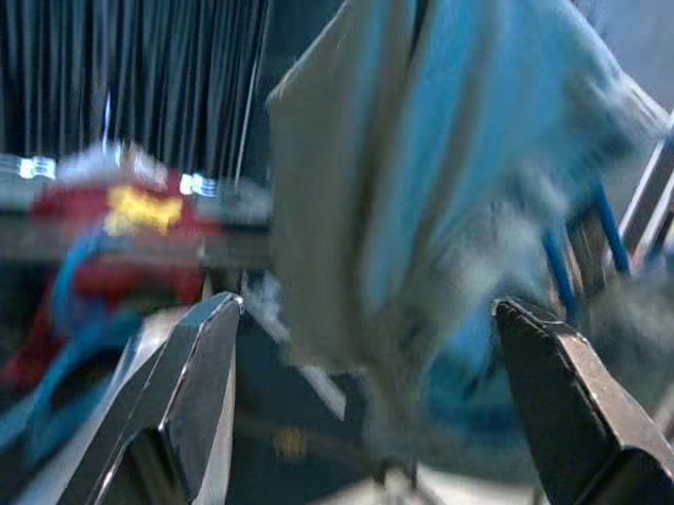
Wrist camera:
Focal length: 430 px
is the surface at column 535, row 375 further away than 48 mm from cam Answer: yep
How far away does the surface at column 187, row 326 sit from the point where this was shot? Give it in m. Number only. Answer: 0.089
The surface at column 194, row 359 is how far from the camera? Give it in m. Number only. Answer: 0.079
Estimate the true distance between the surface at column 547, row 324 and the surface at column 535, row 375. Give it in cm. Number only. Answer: 1.1
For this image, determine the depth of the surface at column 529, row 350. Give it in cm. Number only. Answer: 9.2
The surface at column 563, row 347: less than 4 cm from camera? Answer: nope
